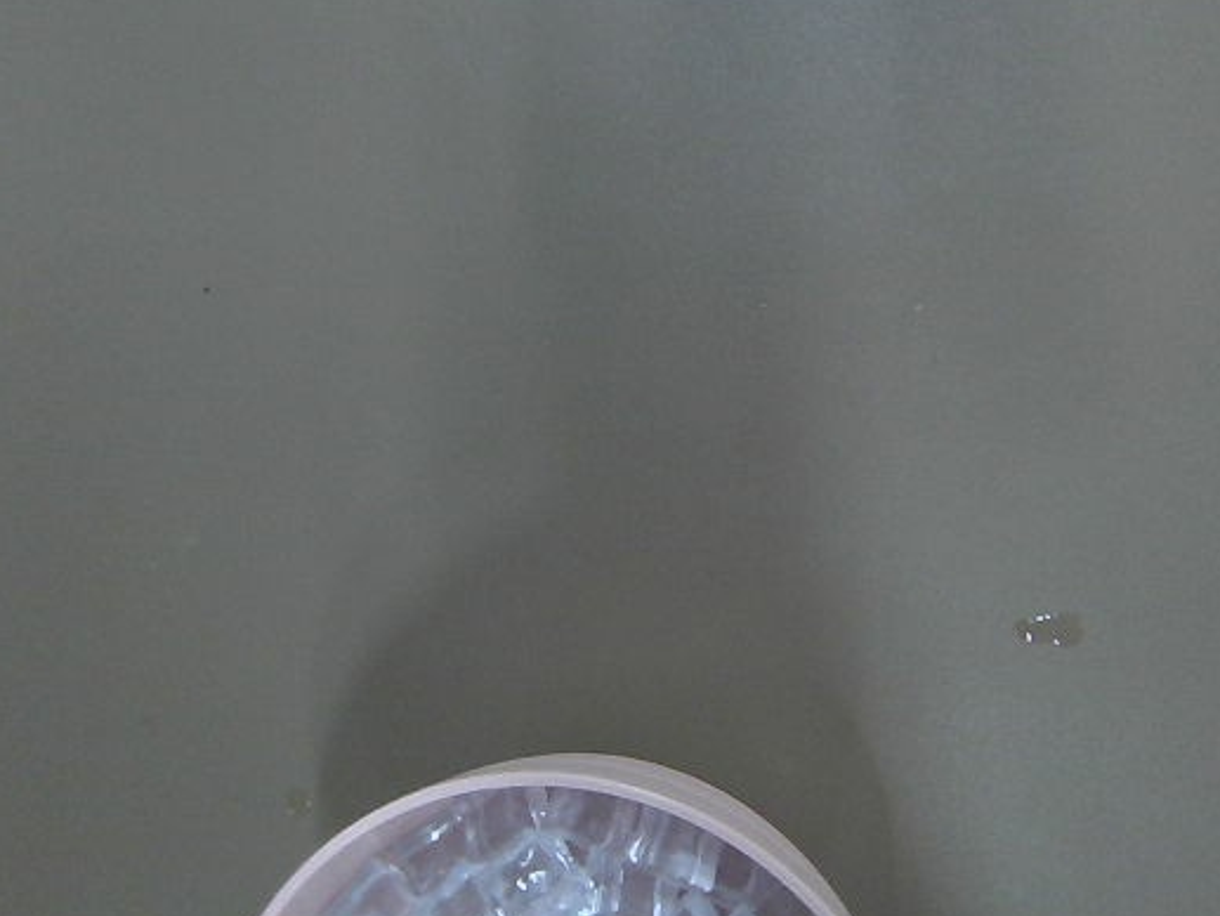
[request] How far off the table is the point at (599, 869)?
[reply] Its height is 5.6 cm.
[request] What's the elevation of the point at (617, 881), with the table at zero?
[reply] Its height is 5.6 cm.
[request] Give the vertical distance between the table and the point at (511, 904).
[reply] Its height is 5.8 cm.
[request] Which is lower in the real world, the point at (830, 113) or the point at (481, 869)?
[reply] It's the point at (830, 113).
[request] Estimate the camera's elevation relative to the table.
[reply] The camera is at 37.4 cm.
